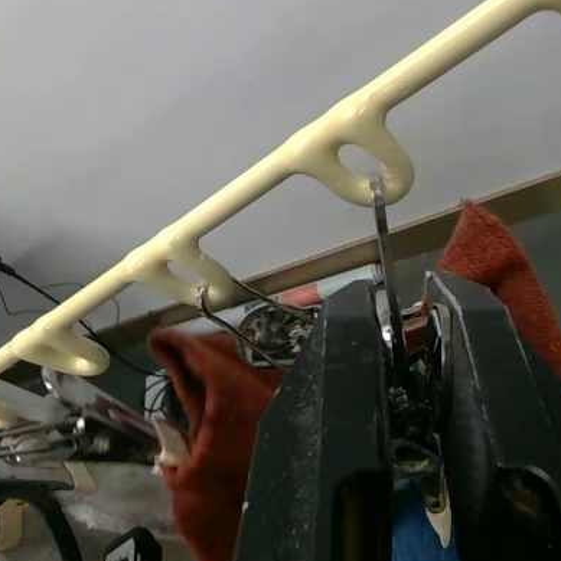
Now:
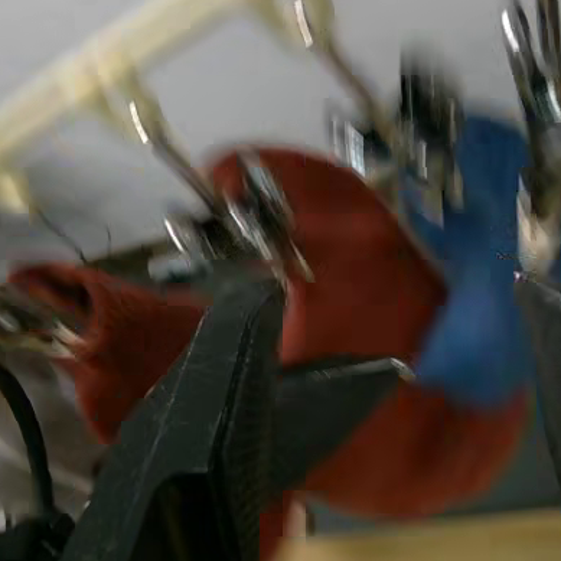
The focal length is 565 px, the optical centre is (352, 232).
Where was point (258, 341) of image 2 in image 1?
on the gripper
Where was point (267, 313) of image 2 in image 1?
on the gripper
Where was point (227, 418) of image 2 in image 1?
on the gripper
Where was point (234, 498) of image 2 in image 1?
on the gripper
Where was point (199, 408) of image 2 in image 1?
on the gripper
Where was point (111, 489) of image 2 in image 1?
on the gripper
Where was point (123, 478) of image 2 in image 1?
on the gripper
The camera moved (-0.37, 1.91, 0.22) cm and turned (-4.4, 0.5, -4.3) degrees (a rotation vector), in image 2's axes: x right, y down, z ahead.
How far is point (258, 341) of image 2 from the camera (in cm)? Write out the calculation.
Same point in image 1: it moves with the camera, so can't triangulate
Depth by eye ≈ 7.8 cm
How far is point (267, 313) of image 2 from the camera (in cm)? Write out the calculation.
Same point in image 1: it moves with the camera, so can't triangulate
Depth by eye ≈ 8.6 cm
